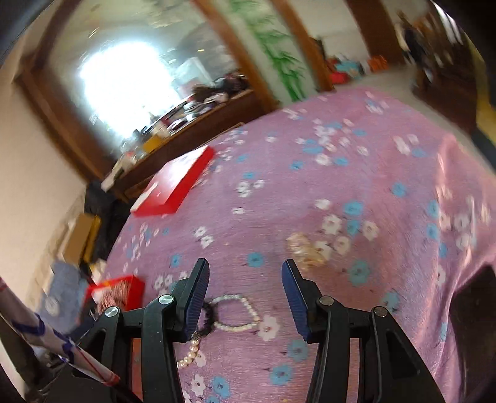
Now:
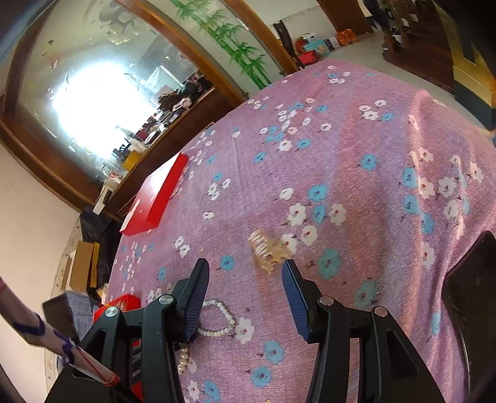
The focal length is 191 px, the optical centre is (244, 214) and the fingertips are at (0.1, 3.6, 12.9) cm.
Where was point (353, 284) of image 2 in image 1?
[378, 292]
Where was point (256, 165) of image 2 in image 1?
[292, 172]
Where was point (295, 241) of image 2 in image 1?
[329, 248]
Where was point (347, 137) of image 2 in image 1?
[382, 164]
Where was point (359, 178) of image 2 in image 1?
[390, 202]
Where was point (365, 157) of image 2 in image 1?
[397, 185]
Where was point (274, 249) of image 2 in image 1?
[309, 253]
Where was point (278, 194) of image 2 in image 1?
[314, 203]
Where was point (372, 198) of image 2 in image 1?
[400, 221]
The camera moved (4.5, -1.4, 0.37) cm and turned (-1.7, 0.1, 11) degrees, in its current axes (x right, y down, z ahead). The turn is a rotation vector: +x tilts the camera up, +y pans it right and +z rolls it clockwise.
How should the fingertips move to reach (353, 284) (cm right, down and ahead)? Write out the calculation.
Same point in image 1: (378, 292)
Lens distortion: too large to triangulate
Depth by eye ≈ 13.0 cm
Right of the camera ≈ 8.9 cm
Down from the camera ≈ 5.7 cm
Offset = (right, down, depth) - fingertips = (8.9, 5.7, 13.0) - (0.1, 3.6, 12.9) = (8.8, 2.1, 0.1) cm
Would the fingertips close on that exact spot? no
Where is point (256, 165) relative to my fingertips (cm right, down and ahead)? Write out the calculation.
Same point in image 1: (292, 172)
Lens distortion: small
Without the rotation = (292, 172) rotated by (1.7, -0.1, -11) degrees = (283, 158)
Parallax in x = 283 - 256 = 27 px
Pixels from centre = 283 - 244 = 39 px
Depth = (focal length * move right - pixels from centre * move ahead) / parallax = (191 * 4.5 - 39 * 0.37) / 27 = (859.5 - 14.43) / 27 = 845.07 / 27 = 31.3 cm
Right of the camera ≈ 2.0 cm
Down from the camera ≈ -8.2 cm
Offset = (right, down, depth) - fingertips = (2.0, -8.2, 31.3) - (0.1, 3.6, 12.9) = (1.9, -11.8, 18.4) cm
Would the fingertips close on that exact spot? no
